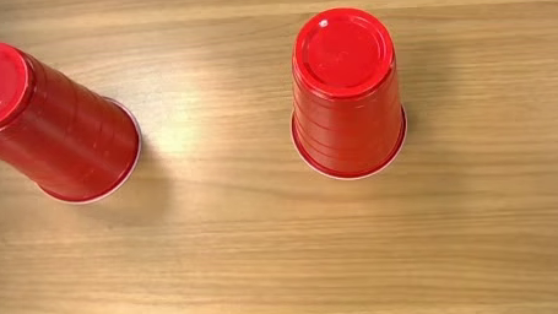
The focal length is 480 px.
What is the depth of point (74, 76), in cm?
41.8
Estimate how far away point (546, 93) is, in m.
0.403
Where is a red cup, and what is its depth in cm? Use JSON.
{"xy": [65, 135], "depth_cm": 32.8}
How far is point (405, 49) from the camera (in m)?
0.416
